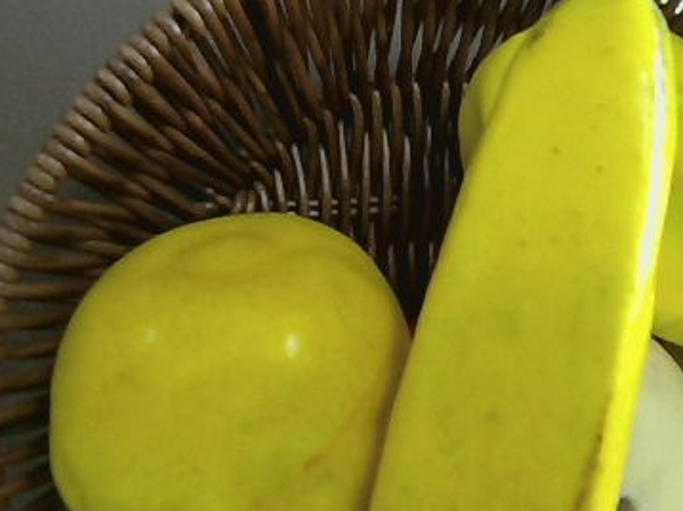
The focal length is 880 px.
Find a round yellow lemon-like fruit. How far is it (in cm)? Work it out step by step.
Position in the image: (231, 355)
Opposite edges: (56, 361), (381, 444)
Size in pixels = sqrt((381 - 56)^2 + (444 - 361)^2) = 335 px
Physical size: about 6.0 cm
Depth = focal length * physical size / size in pixels = 880 * 6.0 / 335 = 15.8 cm
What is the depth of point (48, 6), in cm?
21.0
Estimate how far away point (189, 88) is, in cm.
19.0
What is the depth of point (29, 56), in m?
0.209
